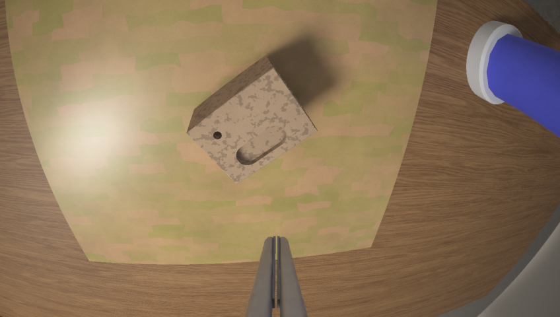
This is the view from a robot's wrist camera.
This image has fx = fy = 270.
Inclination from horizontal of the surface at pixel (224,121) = 0°
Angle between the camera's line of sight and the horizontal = 57°
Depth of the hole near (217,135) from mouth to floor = 0.5 cm
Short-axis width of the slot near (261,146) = 1.6 cm
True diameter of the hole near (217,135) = 0.6 cm
